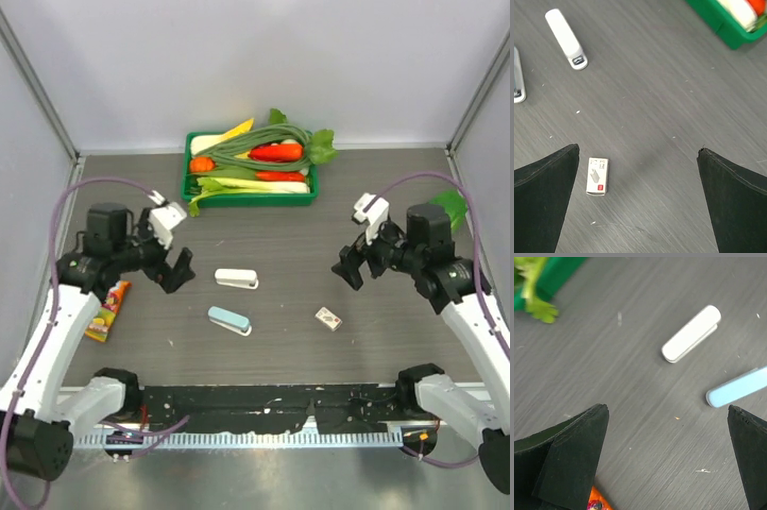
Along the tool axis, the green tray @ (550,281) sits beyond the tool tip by 25.8 centimetres.
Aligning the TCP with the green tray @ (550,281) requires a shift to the left.
